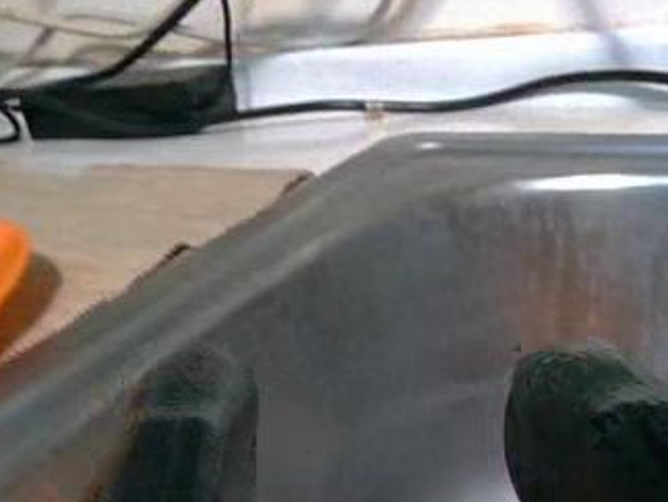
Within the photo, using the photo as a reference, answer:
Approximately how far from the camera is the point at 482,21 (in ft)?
1.54

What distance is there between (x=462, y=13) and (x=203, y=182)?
0.18 meters

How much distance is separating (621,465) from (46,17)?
0.61m

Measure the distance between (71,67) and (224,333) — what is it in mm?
415

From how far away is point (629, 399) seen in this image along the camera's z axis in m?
0.08

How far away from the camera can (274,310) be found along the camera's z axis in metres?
0.29

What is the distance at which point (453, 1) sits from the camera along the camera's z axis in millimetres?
472

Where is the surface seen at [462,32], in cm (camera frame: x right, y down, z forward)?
(7.1, -12.2, 47.5)

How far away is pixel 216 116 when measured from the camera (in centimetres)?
49.9

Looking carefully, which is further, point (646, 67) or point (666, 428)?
point (646, 67)

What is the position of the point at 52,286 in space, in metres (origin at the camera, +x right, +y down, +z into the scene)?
(-0.100, 0.013, 0.294)

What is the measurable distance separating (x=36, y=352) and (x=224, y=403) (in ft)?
0.58

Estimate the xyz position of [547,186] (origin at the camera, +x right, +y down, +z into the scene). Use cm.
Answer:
(8.9, -2.6, 35.4)

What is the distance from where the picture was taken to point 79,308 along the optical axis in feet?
0.89

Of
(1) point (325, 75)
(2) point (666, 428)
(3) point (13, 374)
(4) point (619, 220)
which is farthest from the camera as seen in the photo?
(1) point (325, 75)

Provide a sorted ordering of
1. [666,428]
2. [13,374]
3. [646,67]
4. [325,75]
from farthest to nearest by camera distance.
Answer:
[325,75] > [646,67] > [13,374] > [666,428]

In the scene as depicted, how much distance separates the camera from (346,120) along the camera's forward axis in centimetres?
47.4

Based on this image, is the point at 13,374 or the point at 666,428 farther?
the point at 13,374

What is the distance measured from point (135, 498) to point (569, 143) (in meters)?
0.34

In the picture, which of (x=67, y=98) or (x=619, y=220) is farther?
(x=67, y=98)

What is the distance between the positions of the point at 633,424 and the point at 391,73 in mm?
431

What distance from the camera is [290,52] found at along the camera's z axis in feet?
1.72

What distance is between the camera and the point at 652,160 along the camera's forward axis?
0.35 metres
